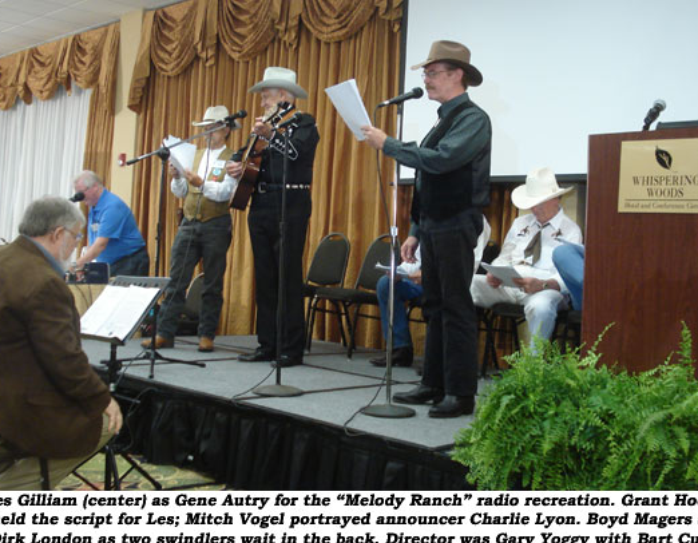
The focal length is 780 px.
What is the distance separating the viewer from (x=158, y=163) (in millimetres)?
7856

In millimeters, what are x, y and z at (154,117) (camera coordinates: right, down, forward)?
(-1986, -1577, 7969)

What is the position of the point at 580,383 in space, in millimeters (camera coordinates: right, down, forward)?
(605, 291, 2022)

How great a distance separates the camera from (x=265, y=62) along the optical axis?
680 centimetres

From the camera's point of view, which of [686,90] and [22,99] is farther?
[22,99]

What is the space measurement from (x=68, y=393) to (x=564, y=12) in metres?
3.67

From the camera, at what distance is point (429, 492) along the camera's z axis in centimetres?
224

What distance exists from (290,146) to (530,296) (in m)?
1.49

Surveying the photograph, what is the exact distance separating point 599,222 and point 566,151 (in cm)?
246

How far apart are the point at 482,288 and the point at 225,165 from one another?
5.93 feet

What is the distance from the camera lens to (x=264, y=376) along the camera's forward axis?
13.1ft

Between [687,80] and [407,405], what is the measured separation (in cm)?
233

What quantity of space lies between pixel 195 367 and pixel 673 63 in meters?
3.05

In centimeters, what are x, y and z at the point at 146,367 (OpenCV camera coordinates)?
(-109, 51, 419)

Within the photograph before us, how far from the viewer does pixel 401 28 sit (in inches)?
216

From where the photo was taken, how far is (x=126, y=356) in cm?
459

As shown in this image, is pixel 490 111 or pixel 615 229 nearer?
pixel 615 229

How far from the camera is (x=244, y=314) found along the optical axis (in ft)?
22.4

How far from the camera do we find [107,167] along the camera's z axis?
8605 mm

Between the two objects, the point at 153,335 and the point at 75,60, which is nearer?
the point at 153,335

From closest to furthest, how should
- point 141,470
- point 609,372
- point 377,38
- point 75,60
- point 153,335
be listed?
point 609,372 < point 141,470 < point 153,335 < point 377,38 < point 75,60

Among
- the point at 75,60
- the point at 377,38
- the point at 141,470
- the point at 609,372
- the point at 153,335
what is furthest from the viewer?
the point at 75,60

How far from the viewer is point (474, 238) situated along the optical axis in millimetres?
3085
